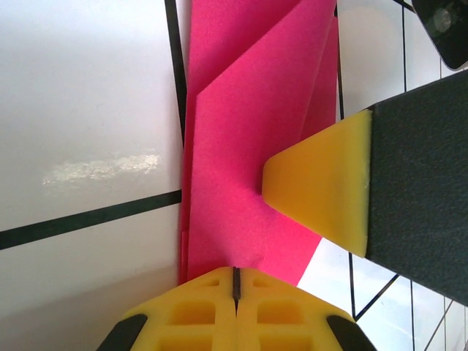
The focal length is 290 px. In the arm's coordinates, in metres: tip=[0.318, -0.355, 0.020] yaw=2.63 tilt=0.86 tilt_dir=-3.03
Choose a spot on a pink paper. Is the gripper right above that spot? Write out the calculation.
Pink paper: pixel (260, 96)
Going straight down, the gripper lands at: (216, 274)
Gap right in the picture ≈ 0.016 m
Gap up in the picture ≈ 0.064 m
Picture right, in the arm's axes = (cos(yaw), sin(yaw)) = (cos(2.63), sin(2.63)) = (-0.872, 0.490)
Picture up, in the arm's axes = (-sin(yaw), cos(yaw)) = (-0.490, -0.872)
Move = gap right × picture right + gap up × picture up = 0.016 × (-0.872, 0.490) + 0.064 × (-0.490, -0.872) = (-0.045, -0.048) m
New position = tip + move = (0.318, -0.355) + (-0.045, -0.048) = (0.273, -0.403) m
Distance to move = √((-0.045)² + (-0.048)²) = 0.066 m
Lined up (within 0.02 m)? 0.066 ≥ 0.02, so no
